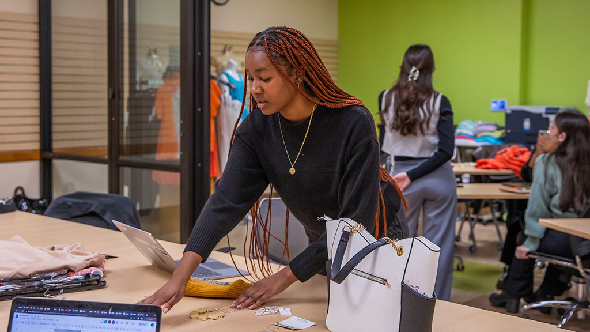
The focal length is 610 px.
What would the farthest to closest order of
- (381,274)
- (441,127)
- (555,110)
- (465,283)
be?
(555,110) → (465,283) → (441,127) → (381,274)

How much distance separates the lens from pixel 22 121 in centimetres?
570

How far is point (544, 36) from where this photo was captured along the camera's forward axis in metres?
7.79

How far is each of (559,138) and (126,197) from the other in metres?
2.59

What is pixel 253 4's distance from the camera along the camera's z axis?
792cm

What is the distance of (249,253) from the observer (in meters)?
1.95

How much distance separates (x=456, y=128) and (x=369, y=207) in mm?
6741

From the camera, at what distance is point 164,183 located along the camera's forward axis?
4.46 metres

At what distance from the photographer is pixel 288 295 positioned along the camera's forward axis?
174 centimetres

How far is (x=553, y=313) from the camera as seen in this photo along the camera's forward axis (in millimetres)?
3912

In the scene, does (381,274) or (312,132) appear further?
(312,132)

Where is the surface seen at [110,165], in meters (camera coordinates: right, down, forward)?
(-1.52, 0.00, 5.05)

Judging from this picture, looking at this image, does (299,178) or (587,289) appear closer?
(299,178)

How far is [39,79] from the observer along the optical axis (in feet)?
19.0

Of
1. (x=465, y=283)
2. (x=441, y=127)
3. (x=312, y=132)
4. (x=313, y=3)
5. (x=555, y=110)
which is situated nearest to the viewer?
(x=312, y=132)

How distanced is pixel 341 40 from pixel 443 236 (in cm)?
646

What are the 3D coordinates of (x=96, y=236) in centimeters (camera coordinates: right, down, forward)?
(-82, 29, 253)

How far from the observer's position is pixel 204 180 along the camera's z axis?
13.6 ft

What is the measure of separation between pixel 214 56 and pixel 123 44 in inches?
99.4

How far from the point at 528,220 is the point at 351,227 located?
2663 millimetres

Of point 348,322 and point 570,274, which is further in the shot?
point 570,274

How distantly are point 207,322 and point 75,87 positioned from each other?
4.49 meters

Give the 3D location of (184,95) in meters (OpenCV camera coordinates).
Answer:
(-0.73, -0.47, 4.07)
